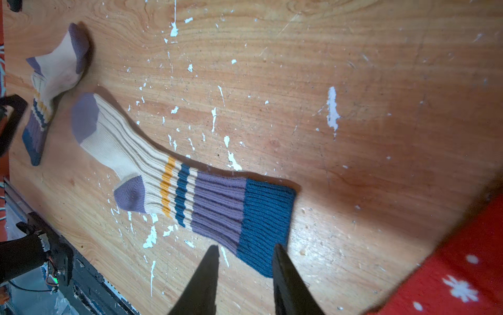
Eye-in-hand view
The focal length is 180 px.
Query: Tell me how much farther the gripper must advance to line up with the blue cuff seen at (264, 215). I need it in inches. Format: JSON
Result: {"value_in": 2}
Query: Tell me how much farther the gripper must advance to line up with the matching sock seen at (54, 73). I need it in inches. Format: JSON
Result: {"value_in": 10}
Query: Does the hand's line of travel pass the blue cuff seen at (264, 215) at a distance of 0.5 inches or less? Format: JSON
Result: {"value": false}
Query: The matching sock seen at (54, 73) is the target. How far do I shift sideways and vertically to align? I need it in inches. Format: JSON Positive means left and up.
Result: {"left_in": 13, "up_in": 3}
